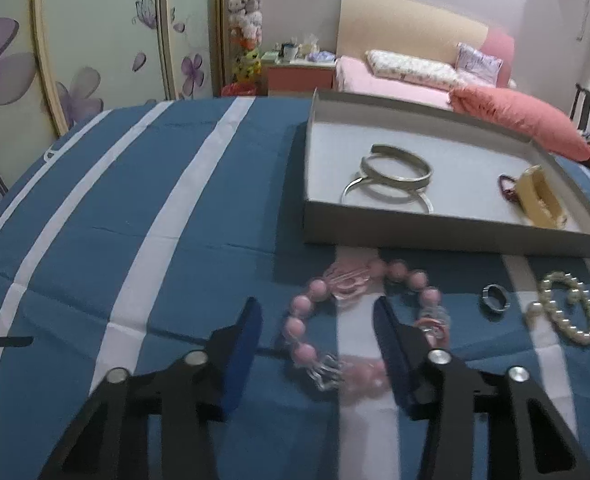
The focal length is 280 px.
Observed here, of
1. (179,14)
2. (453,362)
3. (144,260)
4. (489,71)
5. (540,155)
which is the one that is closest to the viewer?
(453,362)

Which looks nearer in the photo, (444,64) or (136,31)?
(136,31)

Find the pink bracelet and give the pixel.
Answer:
(355, 326)

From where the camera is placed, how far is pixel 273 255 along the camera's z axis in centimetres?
17.3

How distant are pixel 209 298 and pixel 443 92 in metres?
1.86

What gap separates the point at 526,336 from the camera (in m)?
0.13

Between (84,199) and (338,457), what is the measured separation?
283 millimetres

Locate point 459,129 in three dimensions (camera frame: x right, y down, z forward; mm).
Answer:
(208, -142, 294)

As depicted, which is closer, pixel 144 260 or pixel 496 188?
pixel 144 260

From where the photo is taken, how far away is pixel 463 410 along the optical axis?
0.163ft

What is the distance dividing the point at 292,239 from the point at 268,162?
94 millimetres

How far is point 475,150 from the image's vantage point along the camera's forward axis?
0.28 meters

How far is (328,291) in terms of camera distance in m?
0.15

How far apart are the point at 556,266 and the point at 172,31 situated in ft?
5.50

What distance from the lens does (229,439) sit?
10.1 cm

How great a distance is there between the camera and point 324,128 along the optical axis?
11.42 inches

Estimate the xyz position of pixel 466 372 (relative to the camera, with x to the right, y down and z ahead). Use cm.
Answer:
(4.8, 3.8, 6.2)

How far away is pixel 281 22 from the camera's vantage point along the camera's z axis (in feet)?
5.31
